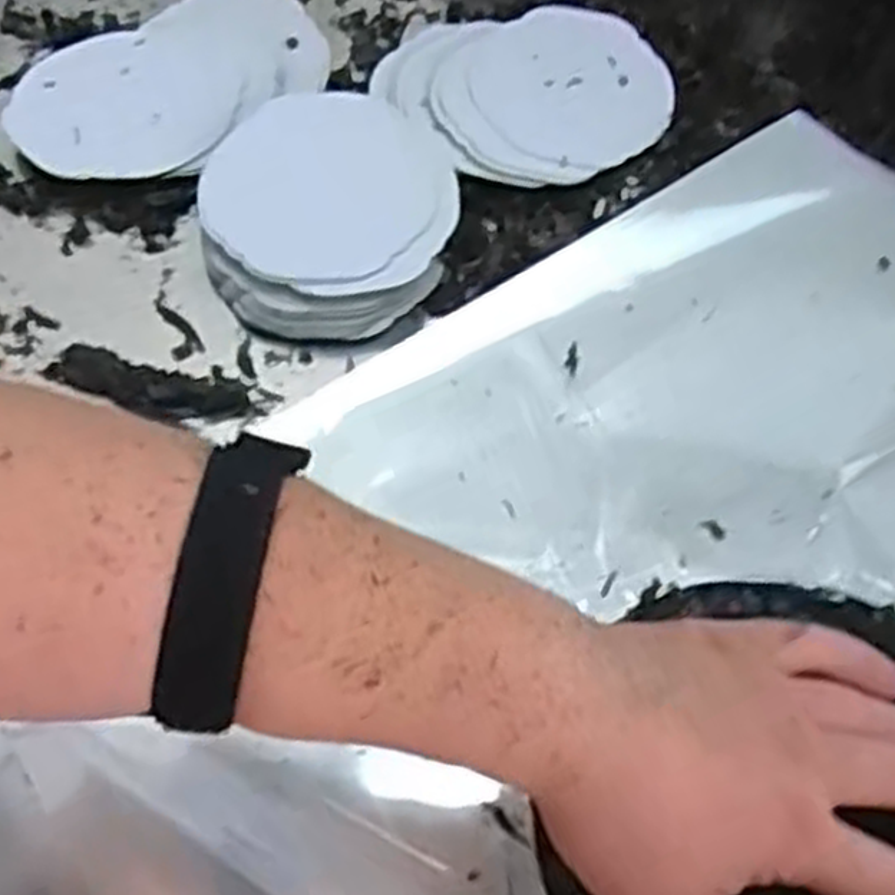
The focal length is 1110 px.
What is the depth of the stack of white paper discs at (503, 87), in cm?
70.2
